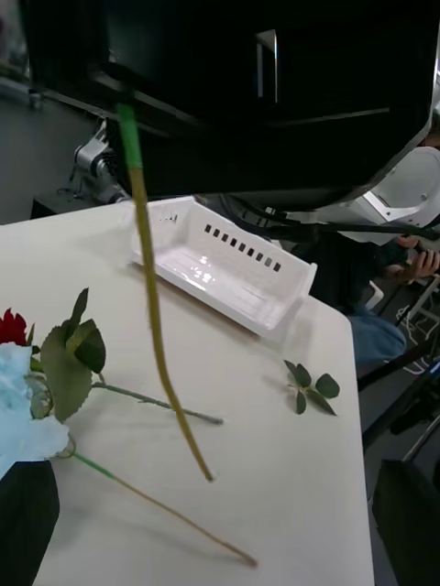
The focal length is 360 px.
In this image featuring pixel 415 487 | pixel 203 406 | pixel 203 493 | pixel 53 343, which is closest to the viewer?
pixel 415 487

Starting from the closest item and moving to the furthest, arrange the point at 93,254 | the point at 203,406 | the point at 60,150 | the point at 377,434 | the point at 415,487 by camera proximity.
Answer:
1. the point at 415,487
2. the point at 203,406
3. the point at 93,254
4. the point at 377,434
5. the point at 60,150

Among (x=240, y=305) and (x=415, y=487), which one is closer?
(x=415, y=487)

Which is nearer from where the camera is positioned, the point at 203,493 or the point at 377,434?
the point at 203,493

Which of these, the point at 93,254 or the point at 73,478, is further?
the point at 93,254

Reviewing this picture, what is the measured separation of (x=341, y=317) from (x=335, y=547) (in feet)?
2.167

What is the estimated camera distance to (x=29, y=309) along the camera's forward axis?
50.1cm

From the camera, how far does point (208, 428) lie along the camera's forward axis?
0.454 m

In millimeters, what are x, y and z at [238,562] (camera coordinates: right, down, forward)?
(19, 252, 332)

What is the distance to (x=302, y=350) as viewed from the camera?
73.2 centimetres

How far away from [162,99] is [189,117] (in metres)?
0.015

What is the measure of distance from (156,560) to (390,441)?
1.669 metres

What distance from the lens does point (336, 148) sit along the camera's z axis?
4.23 inches

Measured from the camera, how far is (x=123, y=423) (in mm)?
409

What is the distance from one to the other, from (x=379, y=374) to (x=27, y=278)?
125.6 cm

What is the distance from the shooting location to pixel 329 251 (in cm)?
143.9

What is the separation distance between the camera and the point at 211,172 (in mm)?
123

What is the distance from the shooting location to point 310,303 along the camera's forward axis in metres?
0.964

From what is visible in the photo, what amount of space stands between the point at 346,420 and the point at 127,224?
65.7cm

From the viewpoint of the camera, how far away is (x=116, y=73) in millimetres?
72

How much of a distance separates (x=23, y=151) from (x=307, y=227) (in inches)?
151.71

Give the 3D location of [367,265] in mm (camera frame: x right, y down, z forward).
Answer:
(599, -110, 1441)

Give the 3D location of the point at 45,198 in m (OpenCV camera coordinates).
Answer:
(-1.088, -0.601, 2.253)
